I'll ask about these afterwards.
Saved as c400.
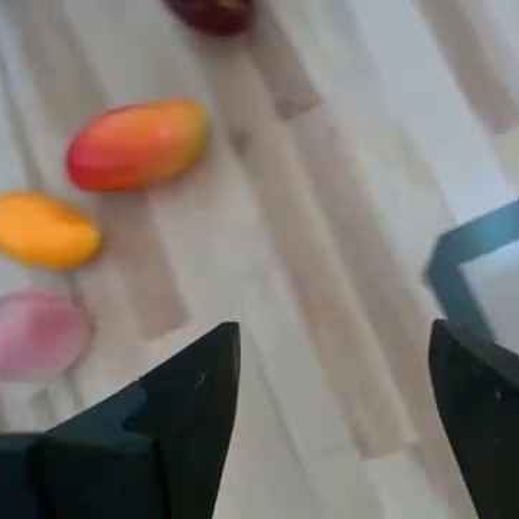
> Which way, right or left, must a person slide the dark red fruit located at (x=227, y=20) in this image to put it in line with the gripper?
right
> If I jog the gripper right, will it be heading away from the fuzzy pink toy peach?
yes
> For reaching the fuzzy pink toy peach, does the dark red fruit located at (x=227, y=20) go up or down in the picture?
down
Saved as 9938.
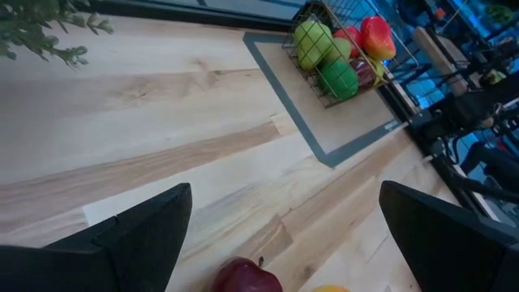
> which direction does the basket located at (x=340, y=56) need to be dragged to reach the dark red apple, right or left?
left
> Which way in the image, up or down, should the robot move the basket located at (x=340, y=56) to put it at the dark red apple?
down
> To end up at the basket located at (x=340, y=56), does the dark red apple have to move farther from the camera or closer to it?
farther
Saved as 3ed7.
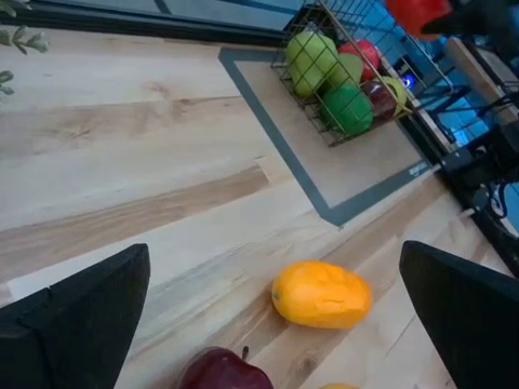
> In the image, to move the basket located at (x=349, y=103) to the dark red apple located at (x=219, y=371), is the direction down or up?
down
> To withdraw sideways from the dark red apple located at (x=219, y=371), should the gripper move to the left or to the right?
right
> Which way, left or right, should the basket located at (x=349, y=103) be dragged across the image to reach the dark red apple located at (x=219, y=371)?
left
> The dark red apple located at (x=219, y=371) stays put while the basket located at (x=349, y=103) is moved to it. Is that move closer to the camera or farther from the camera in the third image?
closer
